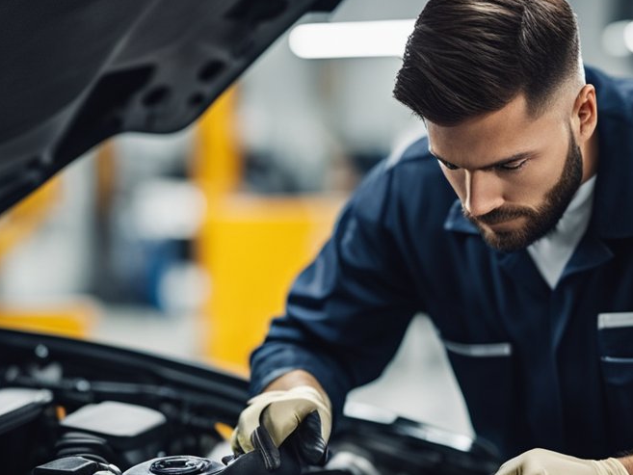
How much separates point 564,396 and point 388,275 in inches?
15.9

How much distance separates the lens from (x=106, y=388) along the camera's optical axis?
195cm

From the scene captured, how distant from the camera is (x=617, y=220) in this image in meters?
1.72

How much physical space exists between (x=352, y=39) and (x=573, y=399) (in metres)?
9.63

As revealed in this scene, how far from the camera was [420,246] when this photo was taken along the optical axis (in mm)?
1914

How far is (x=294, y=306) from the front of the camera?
2022 mm

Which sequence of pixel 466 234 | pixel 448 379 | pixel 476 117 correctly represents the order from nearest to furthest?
1. pixel 476 117
2. pixel 466 234
3. pixel 448 379

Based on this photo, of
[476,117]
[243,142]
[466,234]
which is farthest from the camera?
[243,142]

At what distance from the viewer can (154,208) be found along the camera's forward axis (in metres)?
11.1

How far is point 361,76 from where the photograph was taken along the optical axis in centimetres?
1377

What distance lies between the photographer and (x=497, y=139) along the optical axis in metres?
1.52

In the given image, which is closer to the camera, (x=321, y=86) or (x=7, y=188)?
(x=7, y=188)

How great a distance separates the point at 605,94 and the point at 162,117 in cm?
85

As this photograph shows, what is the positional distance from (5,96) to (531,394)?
1.04m

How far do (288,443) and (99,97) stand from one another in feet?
2.61

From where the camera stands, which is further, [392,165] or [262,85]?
[262,85]

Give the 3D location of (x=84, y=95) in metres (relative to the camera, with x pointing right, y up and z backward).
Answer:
(-0.42, 0.25, -1.88)

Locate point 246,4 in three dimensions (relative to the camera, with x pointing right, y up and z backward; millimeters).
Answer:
(-129, 427, -1929)

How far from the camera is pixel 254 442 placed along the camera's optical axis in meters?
1.49

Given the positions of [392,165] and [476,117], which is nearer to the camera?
[476,117]

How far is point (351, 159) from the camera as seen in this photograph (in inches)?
503

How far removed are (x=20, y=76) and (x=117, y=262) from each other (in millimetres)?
9741

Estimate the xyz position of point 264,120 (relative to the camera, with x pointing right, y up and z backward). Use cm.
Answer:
(-67, 149, -1339)
